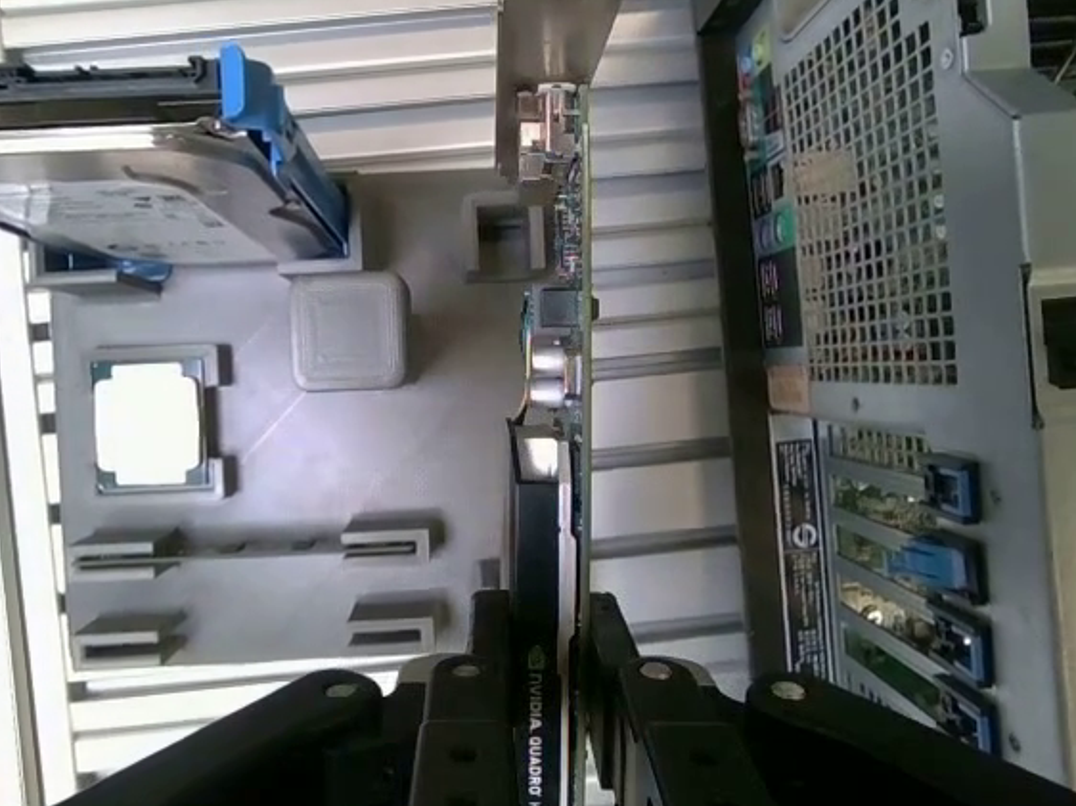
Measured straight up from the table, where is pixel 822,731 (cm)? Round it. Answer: ~24 cm
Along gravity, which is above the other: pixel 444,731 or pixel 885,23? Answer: Pixel 444,731
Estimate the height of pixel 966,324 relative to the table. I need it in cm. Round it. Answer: ~15 cm
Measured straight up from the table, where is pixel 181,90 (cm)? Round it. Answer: ~15 cm
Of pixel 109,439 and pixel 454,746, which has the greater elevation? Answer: Pixel 454,746
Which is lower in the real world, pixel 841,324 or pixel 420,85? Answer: Pixel 420,85
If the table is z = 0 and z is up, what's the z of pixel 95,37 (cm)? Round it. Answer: ~0 cm
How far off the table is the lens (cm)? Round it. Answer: ~33 cm
